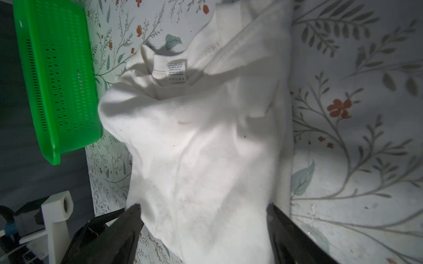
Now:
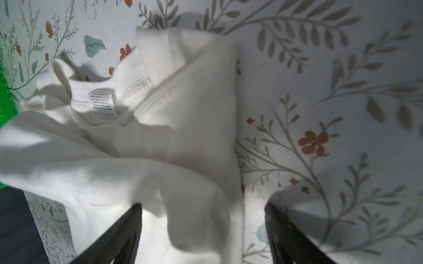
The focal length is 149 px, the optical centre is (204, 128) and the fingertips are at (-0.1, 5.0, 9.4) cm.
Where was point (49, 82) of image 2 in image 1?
[136, 62]
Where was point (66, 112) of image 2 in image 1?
[148, 79]
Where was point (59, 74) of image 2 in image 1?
[143, 56]
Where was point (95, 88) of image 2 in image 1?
[171, 60]
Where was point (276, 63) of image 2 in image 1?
[314, 50]
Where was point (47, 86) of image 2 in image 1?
[134, 65]
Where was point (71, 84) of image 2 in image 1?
[154, 58]
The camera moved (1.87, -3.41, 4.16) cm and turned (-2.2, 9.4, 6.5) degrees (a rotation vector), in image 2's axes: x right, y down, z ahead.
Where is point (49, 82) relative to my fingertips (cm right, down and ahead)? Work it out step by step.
Same point in image 1: (136, 62)
Lens distortion: small
Corrected for the turn = (136, 62) rotated by (2.2, -9.4, -6.5) degrees = (94, 59)
Shift in x = 94 - 49 = 45 px
Pixels from centre = 94 - 204 = -110 px
Depth = (focal length * move right - pixels from centre * move ahead) / shift = (149 * 1.87 - (-110) * 4.16) / 45 = (278.63 - (-457.6)) / 45 = 736.23 / 45 = 16.4 cm
Right of the camera ~ -17.1 cm
Down from the camera ~ -4.8 cm
Offset = (right, down, depth) - fingertips = (-17.1, -4.8, 16.4) - (-0.1, 5.0, 9.4) = (-17.0, -9.8, 7.0) cm
Would closing now pinch that exact spot? no
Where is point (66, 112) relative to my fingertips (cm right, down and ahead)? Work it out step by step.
Same point in image 1: (148, 79)
Lens distortion: small
Corrected for the turn = (148, 79) rotated by (2.2, -9.4, -6.5) degrees = (111, 77)
Shift in x = 111 - 66 = 45 px
Pixels from centre = 111 - 204 = -93 px
Depth = (focal length * move right - pixels from centre * move ahead) / shift = (149 * 1.87 - (-93) * 4.16) / 45 = (278.63 - (-386.88)) / 45 = 665.51 / 45 = 14.8 cm
Right of the camera = (x - centre x) * depth / focal length = (66 - 204) * 14.8 / 149 = -13.7 cm
Down from the camera = (y - centre y) * depth / focal length = (112 - 128) * 14.8 / 149 = -1.6 cm
Offset = (right, down, depth) - fingertips = (-13.7, -1.6, 14.8) - (-0.1, 5.0, 9.4) = (-13.6, -6.6, 5.4) cm
Would closing now pinch that exact spot? no
